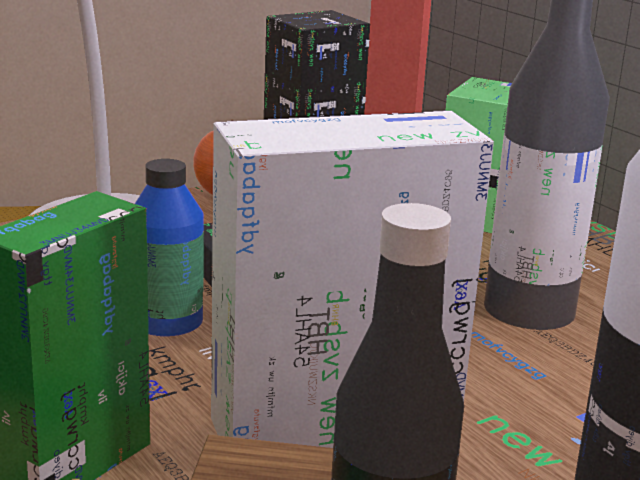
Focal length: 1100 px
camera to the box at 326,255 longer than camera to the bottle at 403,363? yes
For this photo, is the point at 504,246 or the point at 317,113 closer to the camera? the point at 504,246
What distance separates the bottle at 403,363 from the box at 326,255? roughly 17.2 cm
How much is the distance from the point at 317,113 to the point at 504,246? roughly 24.5 cm
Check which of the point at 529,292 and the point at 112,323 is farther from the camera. the point at 529,292
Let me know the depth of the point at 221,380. roughly 69.8 cm
